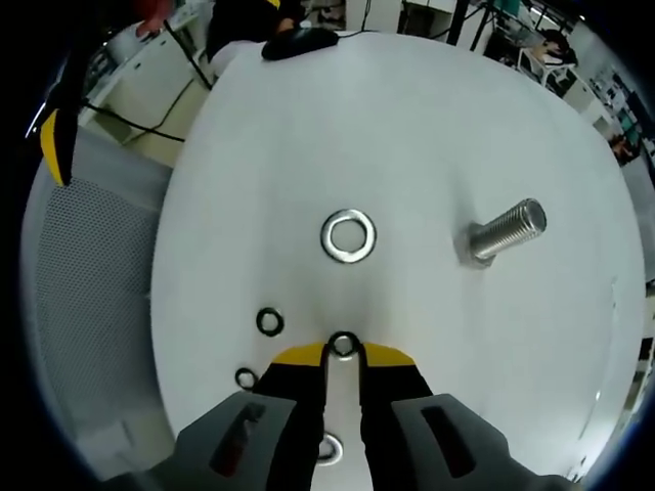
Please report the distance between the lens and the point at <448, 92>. 173 mm.
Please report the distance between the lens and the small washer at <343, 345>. 122 mm.
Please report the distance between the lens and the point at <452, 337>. 119 mm.
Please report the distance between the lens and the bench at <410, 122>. 160 mm.
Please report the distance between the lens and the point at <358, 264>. 133 mm.
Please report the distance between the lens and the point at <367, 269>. 132 mm.
